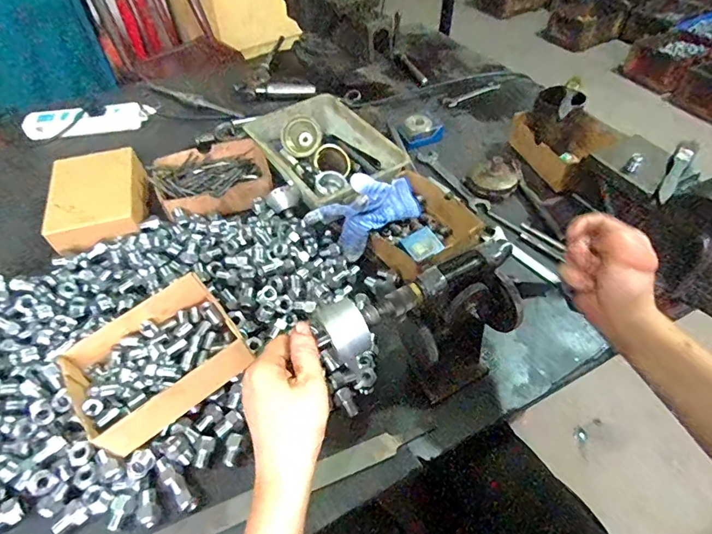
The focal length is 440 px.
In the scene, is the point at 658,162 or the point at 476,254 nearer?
the point at 476,254

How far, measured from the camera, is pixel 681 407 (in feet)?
1.231

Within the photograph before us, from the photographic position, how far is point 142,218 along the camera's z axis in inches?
26.20

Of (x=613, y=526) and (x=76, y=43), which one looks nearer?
(x=613, y=526)

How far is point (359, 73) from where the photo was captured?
0.976 meters

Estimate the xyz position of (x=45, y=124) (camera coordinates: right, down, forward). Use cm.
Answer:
(-58.4, -26.8, 82.5)

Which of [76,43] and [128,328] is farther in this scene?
[76,43]

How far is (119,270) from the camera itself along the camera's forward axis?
59.4 centimetres

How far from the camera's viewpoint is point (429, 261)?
0.565 metres

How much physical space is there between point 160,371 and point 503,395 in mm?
370

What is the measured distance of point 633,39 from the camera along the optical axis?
218.3 cm

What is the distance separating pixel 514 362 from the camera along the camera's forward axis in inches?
20.50

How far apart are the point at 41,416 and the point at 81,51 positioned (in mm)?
1772

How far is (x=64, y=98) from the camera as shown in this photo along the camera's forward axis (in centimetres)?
178.2

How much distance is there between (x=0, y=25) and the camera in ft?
5.229

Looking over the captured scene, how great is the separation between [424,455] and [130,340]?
13.21 inches

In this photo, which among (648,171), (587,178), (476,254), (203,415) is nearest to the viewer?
(476,254)

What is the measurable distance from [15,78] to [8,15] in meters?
0.227

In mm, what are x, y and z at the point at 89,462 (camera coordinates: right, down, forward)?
(-256, 188, 421)

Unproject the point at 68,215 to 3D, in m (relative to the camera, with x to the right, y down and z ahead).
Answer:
(-0.404, -0.073, 0.616)

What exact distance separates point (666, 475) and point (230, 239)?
1081 mm

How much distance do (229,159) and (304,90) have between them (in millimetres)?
303

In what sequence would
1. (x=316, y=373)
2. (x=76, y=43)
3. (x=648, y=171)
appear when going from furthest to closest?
(x=76, y=43) > (x=648, y=171) > (x=316, y=373)
